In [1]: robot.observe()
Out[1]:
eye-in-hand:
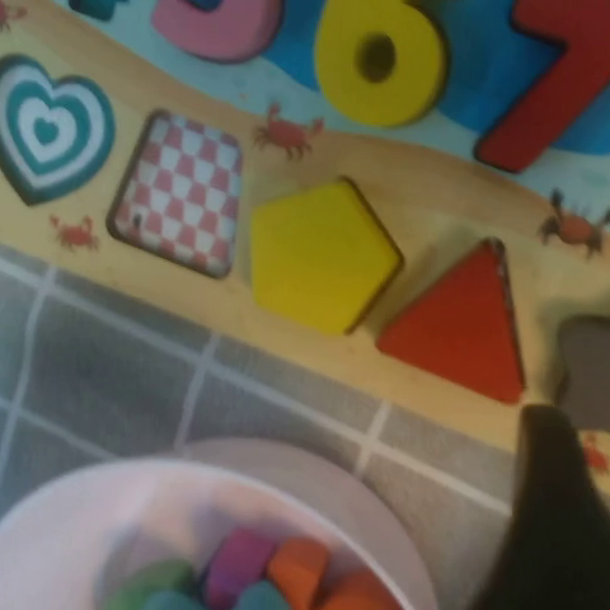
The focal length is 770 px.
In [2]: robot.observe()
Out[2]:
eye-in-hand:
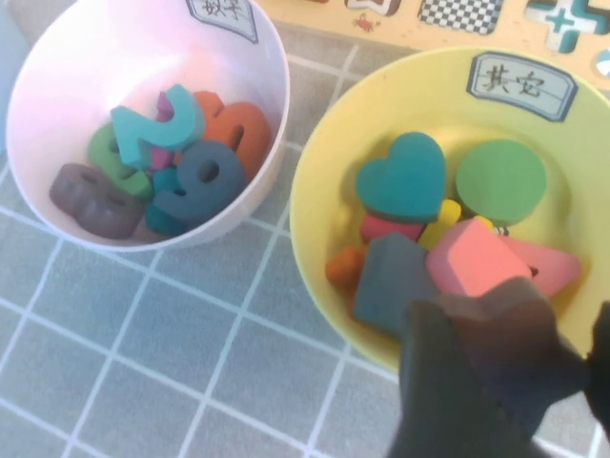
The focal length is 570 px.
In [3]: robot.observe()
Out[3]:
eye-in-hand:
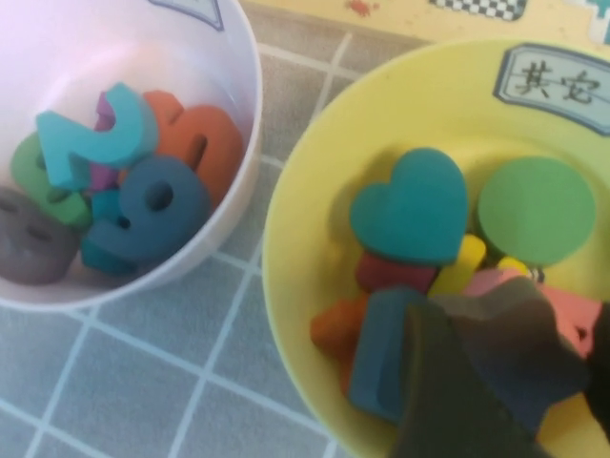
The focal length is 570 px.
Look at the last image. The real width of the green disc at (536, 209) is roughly 3.3 cm.
